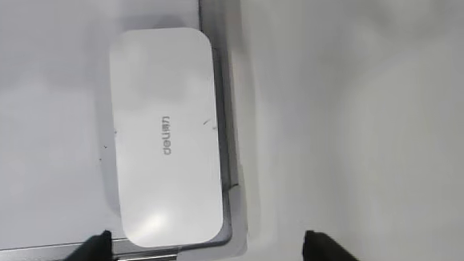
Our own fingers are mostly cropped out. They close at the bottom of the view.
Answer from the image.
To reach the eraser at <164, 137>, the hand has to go left.
